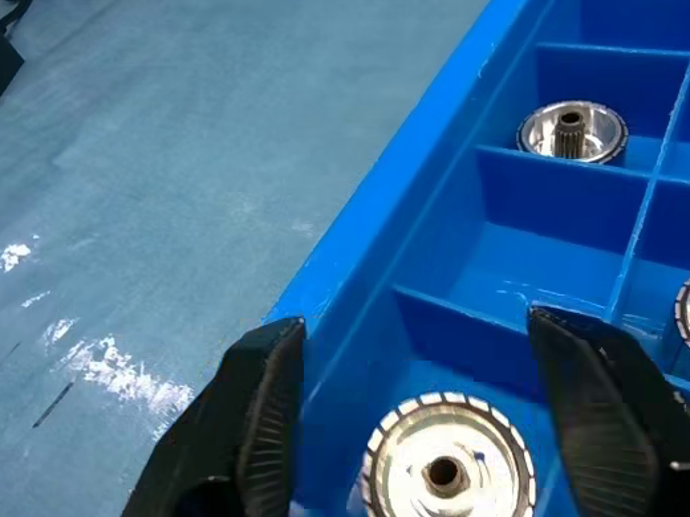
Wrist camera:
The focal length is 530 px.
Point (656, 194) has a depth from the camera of 0.153 m.
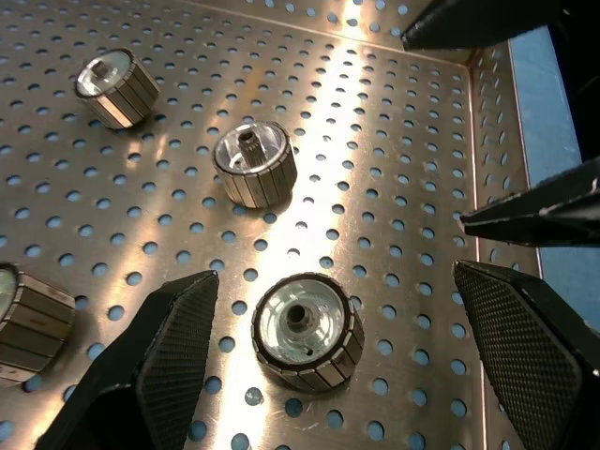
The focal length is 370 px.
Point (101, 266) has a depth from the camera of 0.163 m.
